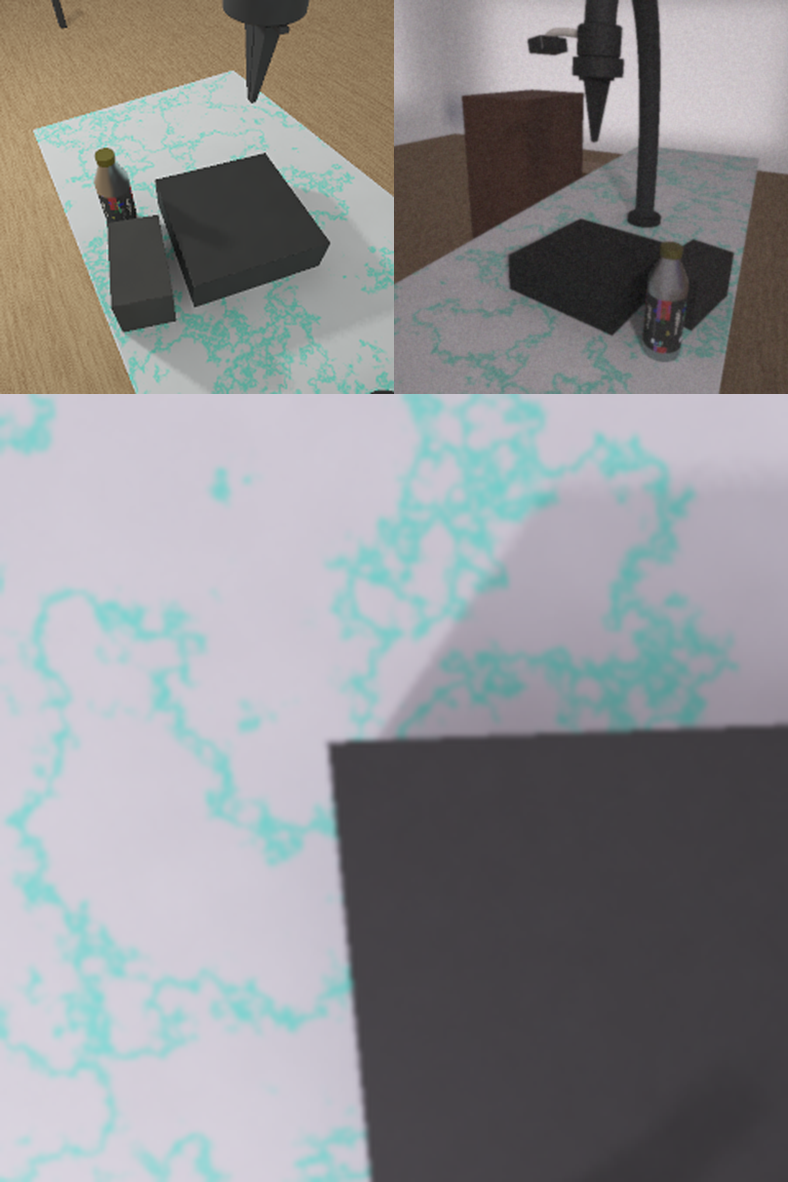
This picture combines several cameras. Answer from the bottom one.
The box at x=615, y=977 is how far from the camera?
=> 33.1 centimetres
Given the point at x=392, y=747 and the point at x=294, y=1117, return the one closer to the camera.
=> the point at x=392, y=747
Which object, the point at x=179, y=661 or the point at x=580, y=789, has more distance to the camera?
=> the point at x=179, y=661
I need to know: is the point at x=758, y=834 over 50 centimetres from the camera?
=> no
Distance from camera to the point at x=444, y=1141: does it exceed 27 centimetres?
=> yes
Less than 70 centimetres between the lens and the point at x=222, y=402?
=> yes
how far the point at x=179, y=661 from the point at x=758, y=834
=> 28.2 centimetres
